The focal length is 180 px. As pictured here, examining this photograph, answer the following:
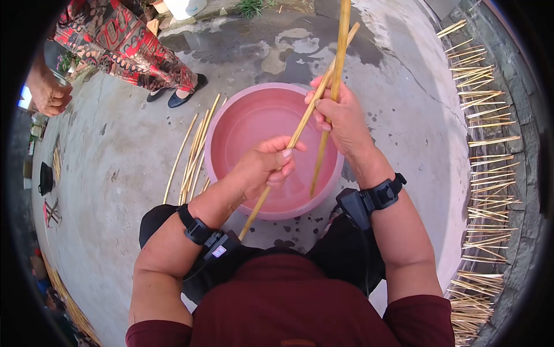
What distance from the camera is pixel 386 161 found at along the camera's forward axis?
221 mm

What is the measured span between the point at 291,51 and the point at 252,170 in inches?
33.40

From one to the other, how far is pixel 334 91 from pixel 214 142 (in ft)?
1.64

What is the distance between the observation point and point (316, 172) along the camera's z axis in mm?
371

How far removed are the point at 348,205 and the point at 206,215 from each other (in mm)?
210

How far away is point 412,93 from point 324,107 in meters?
1.02

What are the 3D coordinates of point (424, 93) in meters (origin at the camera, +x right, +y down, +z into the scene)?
(0.933, -0.521, 0.785)

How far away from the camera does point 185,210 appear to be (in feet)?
0.80

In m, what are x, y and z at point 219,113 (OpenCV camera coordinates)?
(-0.226, -0.220, 0.597)

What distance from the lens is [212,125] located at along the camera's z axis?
59.1cm

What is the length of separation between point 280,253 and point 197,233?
0.787 ft

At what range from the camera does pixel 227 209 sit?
26.2 centimetres

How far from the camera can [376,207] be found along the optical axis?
233 mm

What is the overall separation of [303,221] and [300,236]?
0.07 metres

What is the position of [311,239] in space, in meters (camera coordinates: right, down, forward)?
(0.126, 0.276, 0.703)

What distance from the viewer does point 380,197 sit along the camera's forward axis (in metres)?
0.22

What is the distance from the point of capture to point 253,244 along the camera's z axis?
70.3cm

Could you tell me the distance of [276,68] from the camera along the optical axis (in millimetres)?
780
